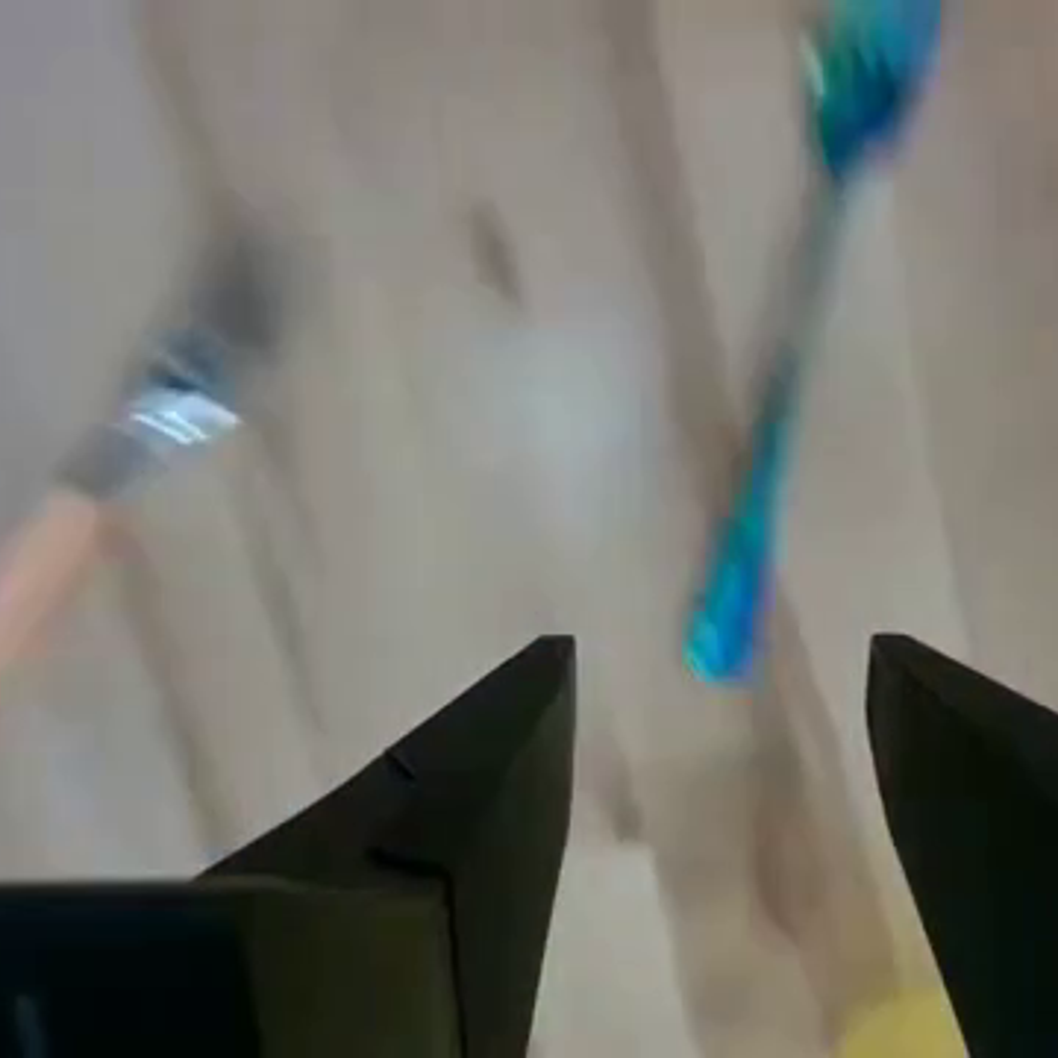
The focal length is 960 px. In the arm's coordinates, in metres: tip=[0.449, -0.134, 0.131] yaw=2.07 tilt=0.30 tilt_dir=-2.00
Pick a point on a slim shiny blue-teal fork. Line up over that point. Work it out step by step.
Slim shiny blue-teal fork: at (745, 542)
Spot straight below the gripper: (796, 539)
Gap right in the picture ≈ -0.012 m
Gap up in the picture ≈ -0.001 m
Picture right, in the arm's axes = (cos(yaw), sin(yaw)) = (cos(2.07), sin(2.07)) = (-0.479, 0.878)
Picture up, in the arm's axes = (-sin(yaw), cos(yaw)) = (-0.878, -0.479)
Move = gap right * picture right + gap up * picture up = -0.012 * (-0.479, 0.878) + (-0.001) * (-0.878, -0.479) = (0.007, -0.010) m
Target = tip + move = (0.449, -0.134) + (0.007, -0.010) = (0.456, -0.144) m
Length of the move = sqrt(0.007^2 + (-0.010)^2) = 0.012 m
Lined up before the move (within 0.02 m)? 0.012 < 0.02, so yes
